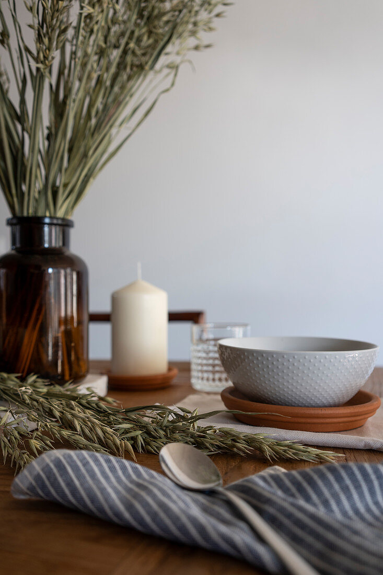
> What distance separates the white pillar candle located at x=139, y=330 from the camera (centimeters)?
Somewhere near 93.5 centimeters.
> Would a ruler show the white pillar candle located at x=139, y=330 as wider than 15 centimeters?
no
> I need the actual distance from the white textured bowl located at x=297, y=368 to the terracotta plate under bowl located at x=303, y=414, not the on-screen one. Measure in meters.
They're about 0.041 meters apart.
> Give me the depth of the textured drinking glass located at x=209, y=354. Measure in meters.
Its depth is about 0.887 meters.
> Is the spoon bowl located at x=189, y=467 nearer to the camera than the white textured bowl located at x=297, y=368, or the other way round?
The spoon bowl is nearer the lens.
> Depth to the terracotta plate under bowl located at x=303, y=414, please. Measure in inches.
It's roughly 24.6 inches from the lens.
